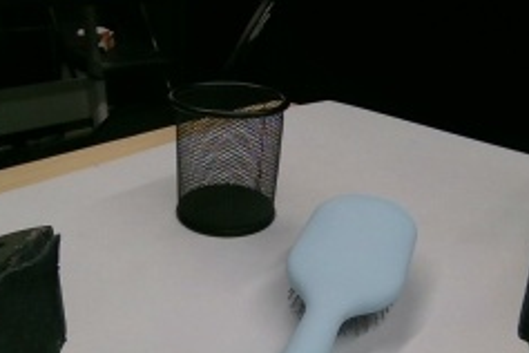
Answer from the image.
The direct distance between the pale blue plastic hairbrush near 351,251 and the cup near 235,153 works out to 0.11 m.
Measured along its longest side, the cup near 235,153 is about 0.13 m.
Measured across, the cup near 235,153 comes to 0.08 m.
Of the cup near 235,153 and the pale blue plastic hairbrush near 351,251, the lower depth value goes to the pale blue plastic hairbrush.
